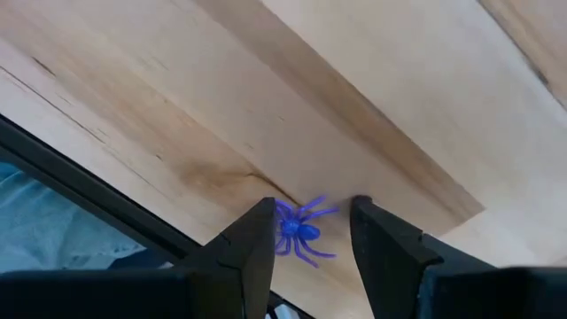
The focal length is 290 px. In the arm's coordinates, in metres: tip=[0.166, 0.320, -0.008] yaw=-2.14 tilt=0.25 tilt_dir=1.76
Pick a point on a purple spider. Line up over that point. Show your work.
Purple spider: at (299, 231)
Where the gripper would land: (316, 208)
Error right in the image ≈ -0.005 m
Error up in the image ≈ -0.012 m
Image right, in the arm's axes = (cos(yaw), sin(yaw)) = (cos(-2.14), sin(-2.14)) = (-0.539, -0.842)
Image up, in the arm's axes = (-sin(yaw), cos(yaw)) = (0.842, -0.539)
Move = error right × image right + error up × image up = -0.005 × (-0.539, -0.842) + (-0.012) × (0.842, -0.539) = (-0.007, 0.011) m
New position = tip + move = (0.166, 0.320) + (-0.007, 0.011) = (0.159, 0.331) m
Distance to move = √((-0.007)² + 0.011²) = 0.013 m
Lined up before the move (within 0.02 m)? 0.013 < 0.02, so yes
